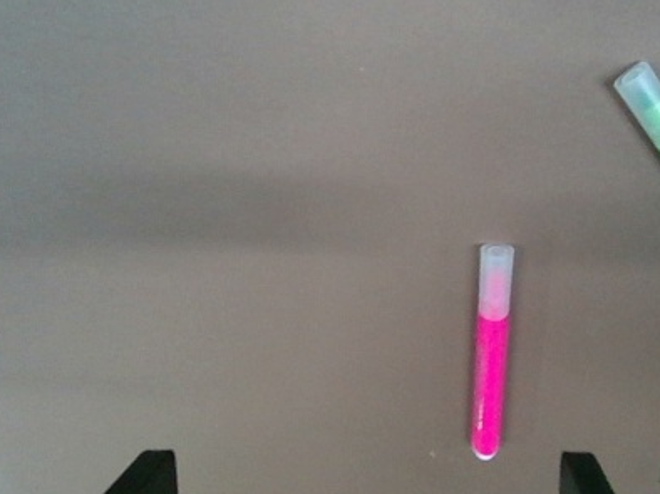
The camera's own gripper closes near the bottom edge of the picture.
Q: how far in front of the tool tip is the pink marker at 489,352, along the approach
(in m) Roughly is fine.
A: 0.17 m
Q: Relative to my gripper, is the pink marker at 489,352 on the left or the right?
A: right
